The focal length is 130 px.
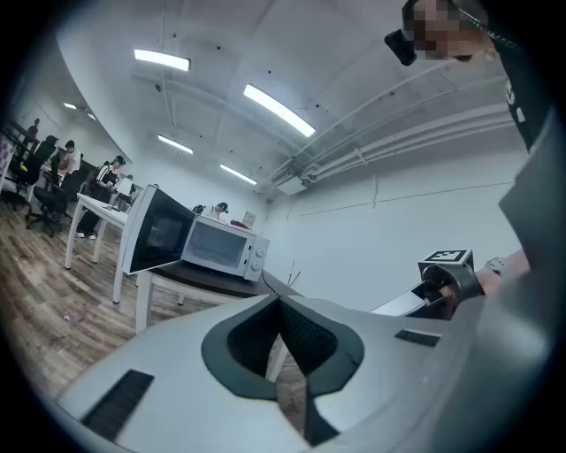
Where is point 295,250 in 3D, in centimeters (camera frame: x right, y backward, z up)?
(28.3, -308.2, -54.0)

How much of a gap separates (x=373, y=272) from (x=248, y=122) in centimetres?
369.4

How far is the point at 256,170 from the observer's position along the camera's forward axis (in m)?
4.145

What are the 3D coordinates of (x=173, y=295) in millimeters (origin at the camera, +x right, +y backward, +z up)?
(-1364, -1277, -848)

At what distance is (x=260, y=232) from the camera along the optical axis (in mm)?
5095

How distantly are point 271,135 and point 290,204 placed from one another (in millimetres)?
2015

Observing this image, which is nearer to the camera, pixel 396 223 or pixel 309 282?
pixel 396 223

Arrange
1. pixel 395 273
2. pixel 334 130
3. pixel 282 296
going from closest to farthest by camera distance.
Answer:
pixel 282 296, pixel 395 273, pixel 334 130

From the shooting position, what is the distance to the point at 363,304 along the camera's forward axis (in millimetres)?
1517

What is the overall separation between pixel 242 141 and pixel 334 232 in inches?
126.08

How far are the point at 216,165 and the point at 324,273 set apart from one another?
4598 mm

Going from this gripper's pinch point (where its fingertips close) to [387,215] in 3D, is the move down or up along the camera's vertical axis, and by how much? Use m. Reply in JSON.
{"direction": "up", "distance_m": 0.238}

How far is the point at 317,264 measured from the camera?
96.48 inches

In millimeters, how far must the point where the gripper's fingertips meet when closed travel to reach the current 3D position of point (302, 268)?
2734

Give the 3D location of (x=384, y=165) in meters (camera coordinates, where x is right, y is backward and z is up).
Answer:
(1.818, -1.958, 1.122)

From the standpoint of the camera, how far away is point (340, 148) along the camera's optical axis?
2417mm

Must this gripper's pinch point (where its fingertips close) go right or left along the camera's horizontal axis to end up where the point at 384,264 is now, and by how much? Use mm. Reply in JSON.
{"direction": "right", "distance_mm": 1337}

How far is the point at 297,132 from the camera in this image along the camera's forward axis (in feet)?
8.173

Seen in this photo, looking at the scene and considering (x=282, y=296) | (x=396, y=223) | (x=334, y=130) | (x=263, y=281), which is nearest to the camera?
(x=282, y=296)

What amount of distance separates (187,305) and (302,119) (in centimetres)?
288.2

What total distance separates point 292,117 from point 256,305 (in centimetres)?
226.6

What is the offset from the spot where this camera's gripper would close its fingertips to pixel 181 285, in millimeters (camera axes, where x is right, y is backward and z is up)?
(-389, -297, -162)

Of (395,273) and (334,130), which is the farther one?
(334,130)

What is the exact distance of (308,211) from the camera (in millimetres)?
3273

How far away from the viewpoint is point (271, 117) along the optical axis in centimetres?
228.6

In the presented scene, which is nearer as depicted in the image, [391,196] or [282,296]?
[282,296]

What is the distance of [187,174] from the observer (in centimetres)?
374.7
